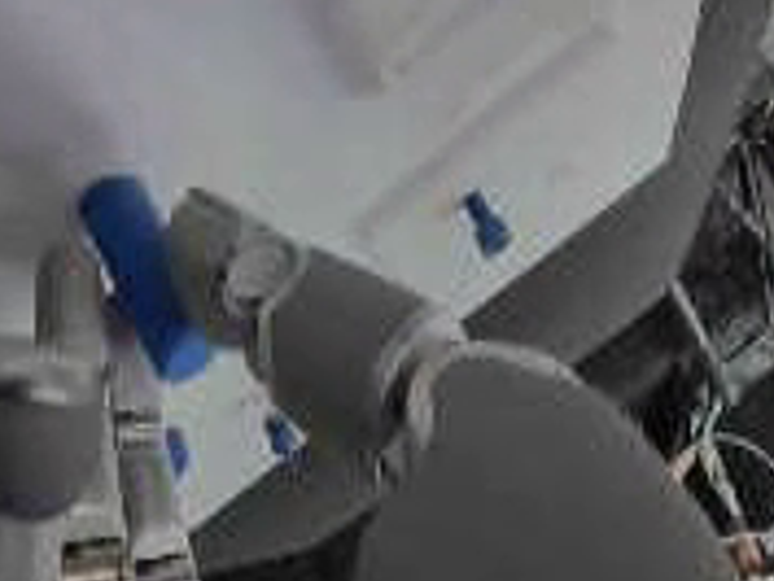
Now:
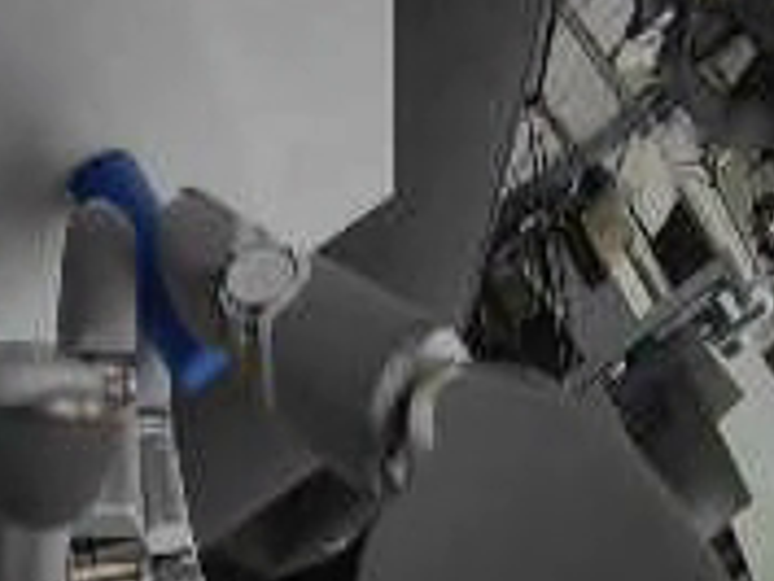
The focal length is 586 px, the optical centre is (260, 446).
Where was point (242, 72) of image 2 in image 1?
[619, 106]
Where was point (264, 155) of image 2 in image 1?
[615, 145]
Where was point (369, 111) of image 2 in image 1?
[666, 114]
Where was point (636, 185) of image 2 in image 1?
out of view
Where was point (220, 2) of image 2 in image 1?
[621, 77]
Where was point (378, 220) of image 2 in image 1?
[655, 173]
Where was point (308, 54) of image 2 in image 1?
[647, 93]
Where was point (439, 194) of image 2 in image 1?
[691, 153]
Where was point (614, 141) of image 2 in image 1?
out of view
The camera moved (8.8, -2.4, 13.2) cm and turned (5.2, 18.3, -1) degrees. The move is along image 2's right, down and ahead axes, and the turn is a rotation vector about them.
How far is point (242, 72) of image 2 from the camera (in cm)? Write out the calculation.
Match in image 1: (619, 106)
Lens distortion: too large to triangulate
Estimated depth ≈ 13.0 cm
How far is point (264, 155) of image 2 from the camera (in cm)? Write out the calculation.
Match in image 1: (615, 145)
Lens distortion: too large to triangulate
Estimated depth ≈ 16.1 cm
